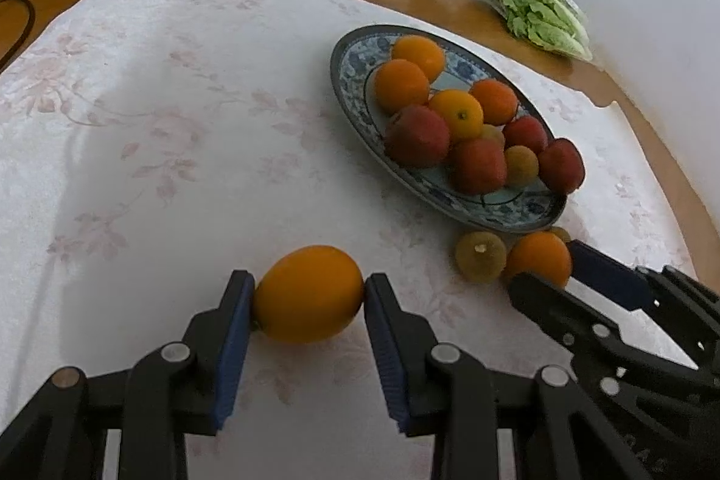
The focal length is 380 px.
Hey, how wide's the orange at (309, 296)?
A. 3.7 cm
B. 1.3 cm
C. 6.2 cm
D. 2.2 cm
A
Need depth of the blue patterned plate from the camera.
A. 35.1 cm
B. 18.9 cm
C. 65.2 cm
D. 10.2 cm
B
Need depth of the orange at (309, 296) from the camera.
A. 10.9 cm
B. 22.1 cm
A
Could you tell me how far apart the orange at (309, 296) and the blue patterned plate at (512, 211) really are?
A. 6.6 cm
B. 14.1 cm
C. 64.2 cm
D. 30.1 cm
B
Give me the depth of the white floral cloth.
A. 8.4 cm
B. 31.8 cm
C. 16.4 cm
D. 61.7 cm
C
